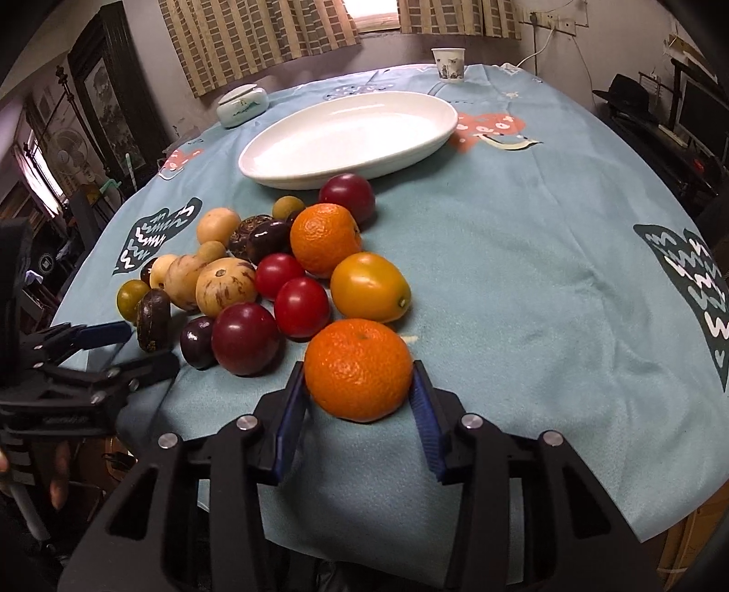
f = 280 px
Measure how far the point at column 411, row 290 and the point at column 437, row 376 are from each other. In m, please. Digits only.
Answer:
0.05
Estimate the distance between the camera and the point at column 165, row 206. In m, please. Digits only.
Answer:
0.34
I'd like the distance from the camera to the point at column 165, row 291. In m, please. Digits only.
Answer:
0.17
Need depth of the point at column 126, row 289 from the camera. In m, please. Digits only.
Answer:
0.18
For the log: distance between the point at column 352, row 91 and the point at column 165, row 206, in m? Digits only.
Answer:
0.45
